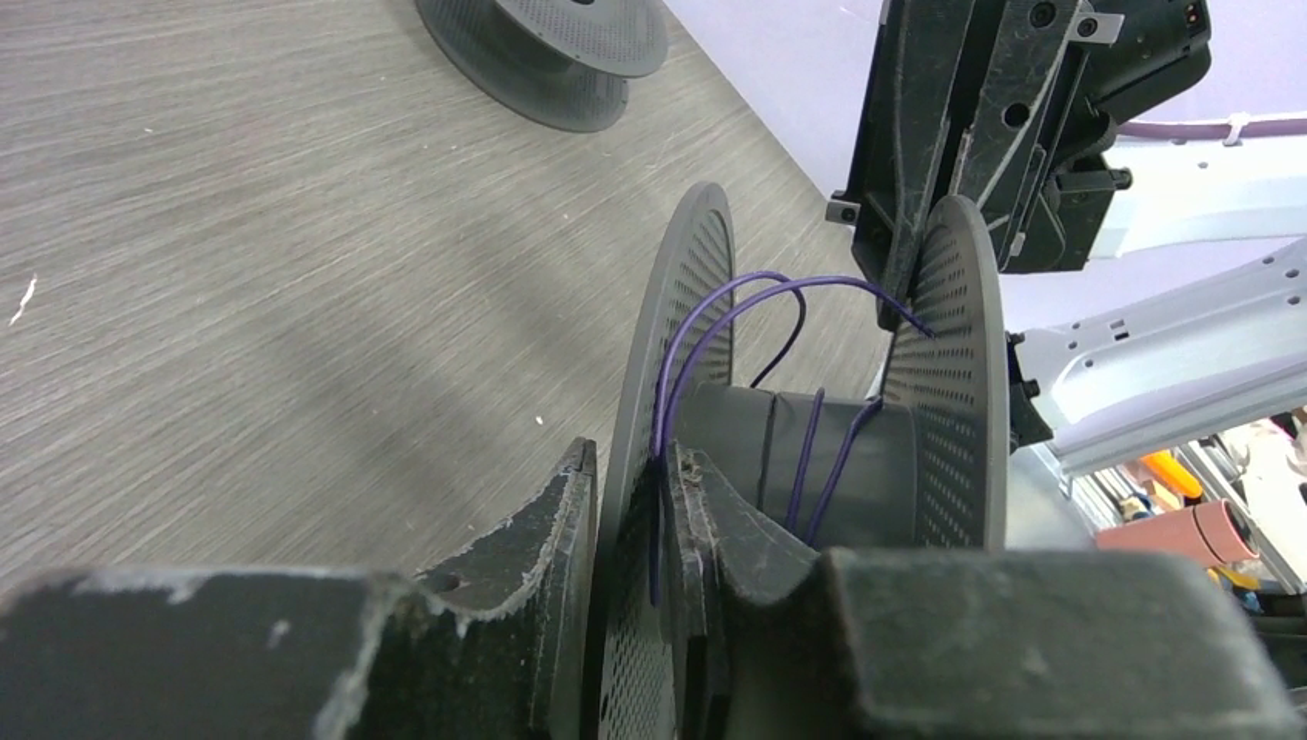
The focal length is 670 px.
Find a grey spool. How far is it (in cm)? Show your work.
Location: (555, 85)
Opposite edges: (453, 66), (660, 66)
Apparent span = 660 - 453 = 207 px
Actual span: about 16.3 cm
Depth = focal length * actual span / apparent span = 670 * 16.3 / 207 = 52.8 cm
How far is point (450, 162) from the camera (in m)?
0.45
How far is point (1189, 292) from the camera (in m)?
0.44
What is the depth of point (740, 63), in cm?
76.9
